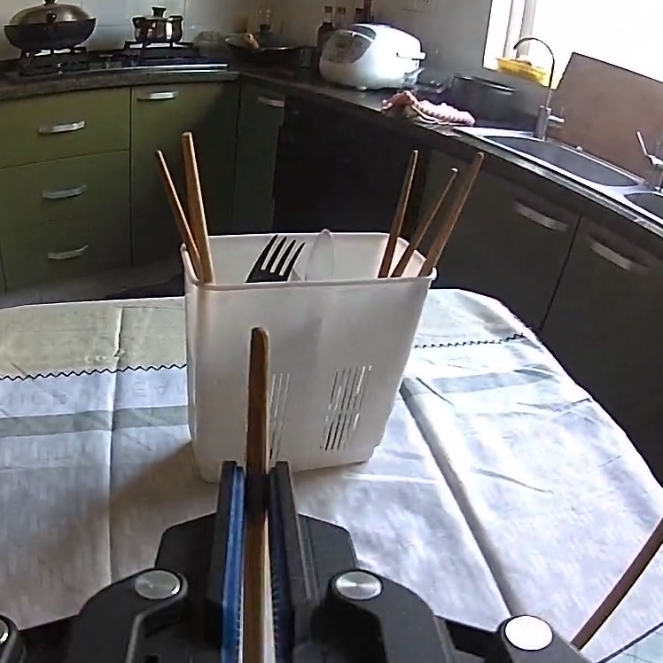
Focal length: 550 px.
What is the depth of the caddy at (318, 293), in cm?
31.8
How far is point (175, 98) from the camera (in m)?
1.690
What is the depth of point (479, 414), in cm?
45.3
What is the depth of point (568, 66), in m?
1.253
